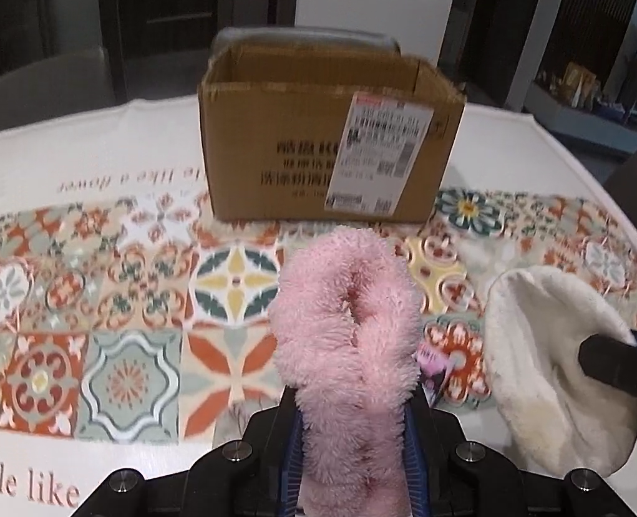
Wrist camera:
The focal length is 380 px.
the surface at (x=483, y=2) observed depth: 262.4 centimetres
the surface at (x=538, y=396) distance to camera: 14.0 centimetres
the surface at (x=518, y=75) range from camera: 231.6 centimetres
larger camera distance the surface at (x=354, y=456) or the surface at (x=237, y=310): the surface at (x=237, y=310)
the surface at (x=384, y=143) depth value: 32.9 centimetres
